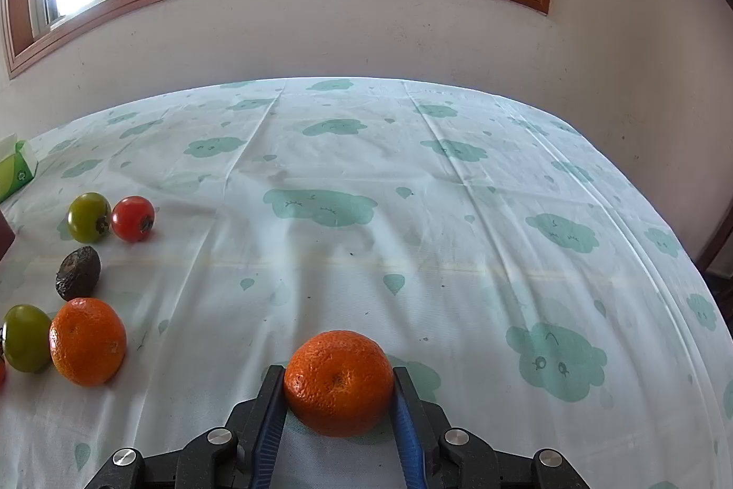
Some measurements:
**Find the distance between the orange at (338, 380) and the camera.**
10.1 centimetres, roughly.

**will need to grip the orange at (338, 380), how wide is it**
Probably around 3.7 centimetres.

